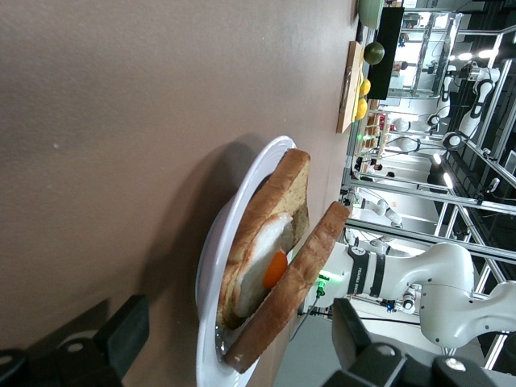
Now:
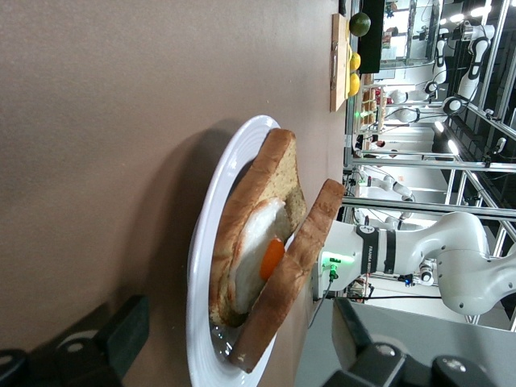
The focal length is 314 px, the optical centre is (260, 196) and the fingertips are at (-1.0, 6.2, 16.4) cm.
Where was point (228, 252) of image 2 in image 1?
[239, 258]
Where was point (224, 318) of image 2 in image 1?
[225, 319]
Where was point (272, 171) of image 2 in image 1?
[286, 188]
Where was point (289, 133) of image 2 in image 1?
[306, 155]
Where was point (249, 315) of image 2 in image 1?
[249, 319]
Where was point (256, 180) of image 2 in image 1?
[271, 194]
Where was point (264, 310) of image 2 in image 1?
[266, 316]
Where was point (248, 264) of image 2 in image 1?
[254, 272]
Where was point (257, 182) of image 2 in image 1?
[272, 197]
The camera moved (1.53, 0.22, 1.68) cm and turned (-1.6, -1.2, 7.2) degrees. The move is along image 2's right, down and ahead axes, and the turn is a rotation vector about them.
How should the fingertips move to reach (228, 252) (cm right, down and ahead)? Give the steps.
Same point in image 1: (239, 258)
Lens distortion: small
Corrected for the turn = (239, 258) rotated by (1.6, 1.2, -7.2) degrees = (253, 251)
Disparity in x = 253 - 228 = 25 px
Pixels from centre = 253 - 260 = -7 px
Depth = (focal length * move right - pixels from centre * move ahead) / disparity = (314 * 1.53 - (-7) * 1.68) / 25 = (480.42 - (-11.76)) / 25 = 492.18 / 25 = 19.7 cm
Right of the camera = (x - centre x) * depth / focal length = (228 - 260) * 19.7 / 314 = -2.0 cm
Down from the camera = (y - centre y) * depth / focal length = (252 - 196) * 19.7 / 314 = 3.5 cm
From the fingertips = (right, down, depth) - fingertips = (-2.0, 3.5, 19.7) - (-1.0, 6.2, 16.4) = (-1.0, -2.7, 3.3) cm
Is that point where the fingertips would close? no
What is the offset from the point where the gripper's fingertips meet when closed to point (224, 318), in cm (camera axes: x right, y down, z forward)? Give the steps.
Same point in image 1: (225, 319)
Lens distortion: small
Corrected for the turn = (225, 319) rotated by (1.6, 1.2, -7.2) degrees = (247, 312)
Disparity in x = 247 - 224 = 23 px
Pixels from centre = 247 - 260 = -13 px
Depth = (focal length * move right - pixels from centre * move ahead) / disparity = (314 * 1.53 - (-13) * 1.68) / 23 = (480.42 - (-21.84)) / 23 = 502.26 / 23 = 21.8 cm
Right of the camera = (x - centre x) * depth / focal length = (224 - 260) * 21.8 / 314 = -2.5 cm
Down from the camera = (y - centre y) * depth / focal length = (318 - 196) * 21.8 / 314 = 8.5 cm
From the fingertips = (right, down, depth) - fingertips = (-2.5, 8.5, 21.8) - (-1.0, 6.2, 16.4) = (-1.5, 2.3, 5.4) cm
Is that point where the fingertips would close? no
